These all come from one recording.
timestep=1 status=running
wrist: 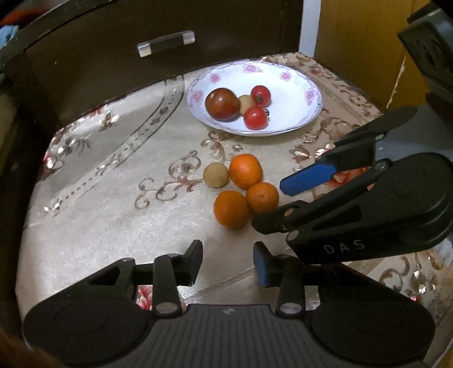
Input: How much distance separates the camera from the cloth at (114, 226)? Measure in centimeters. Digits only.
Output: 19.4
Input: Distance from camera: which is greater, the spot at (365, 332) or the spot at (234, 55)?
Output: spot at (234, 55)
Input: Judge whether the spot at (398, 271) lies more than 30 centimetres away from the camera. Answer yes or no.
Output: no
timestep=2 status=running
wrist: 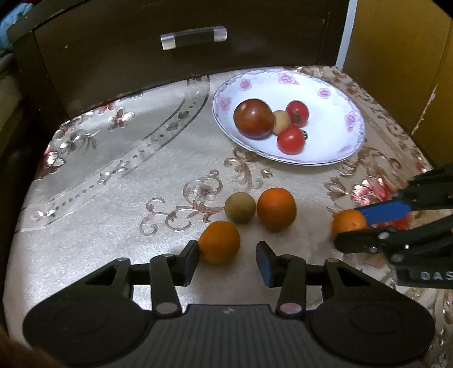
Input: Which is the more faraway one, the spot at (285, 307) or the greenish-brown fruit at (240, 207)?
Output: greenish-brown fruit at (240, 207)
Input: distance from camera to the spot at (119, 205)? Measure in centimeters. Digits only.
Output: 18.7
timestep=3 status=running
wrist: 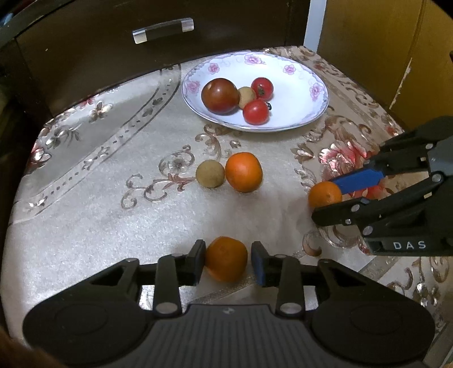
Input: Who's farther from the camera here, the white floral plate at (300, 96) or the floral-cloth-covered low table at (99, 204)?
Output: white floral plate
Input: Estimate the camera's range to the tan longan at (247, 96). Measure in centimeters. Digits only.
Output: 21.7
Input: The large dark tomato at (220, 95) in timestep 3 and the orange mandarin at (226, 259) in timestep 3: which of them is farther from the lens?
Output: large dark tomato
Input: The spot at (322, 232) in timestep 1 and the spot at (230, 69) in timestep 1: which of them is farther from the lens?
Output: spot at (230, 69) in timestep 1
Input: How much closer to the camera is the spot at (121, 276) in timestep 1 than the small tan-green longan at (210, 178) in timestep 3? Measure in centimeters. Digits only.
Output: 10.9
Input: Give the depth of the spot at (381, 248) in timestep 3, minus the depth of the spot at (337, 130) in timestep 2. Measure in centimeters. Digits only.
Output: -12.8
